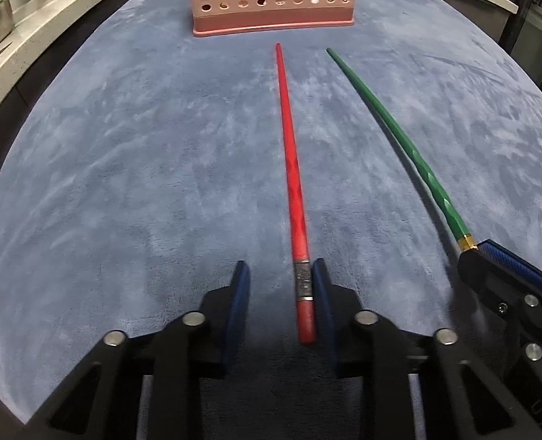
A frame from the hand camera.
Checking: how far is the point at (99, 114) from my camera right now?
From the lens, the point at (99, 114) is about 18.7 centimeters away.
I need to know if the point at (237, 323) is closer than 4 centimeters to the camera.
nope
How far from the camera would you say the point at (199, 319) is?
Along the camera's viewing axis, the point at (199, 319) is 7.9 centimeters out.
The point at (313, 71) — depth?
The distance from the camera to the point at (313, 71) is 19.8 centimeters.
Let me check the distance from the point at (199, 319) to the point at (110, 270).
distance from the point at (199, 319) to the point at (110, 270) is roughly 8.4 centimeters
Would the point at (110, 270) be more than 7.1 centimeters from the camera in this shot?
yep
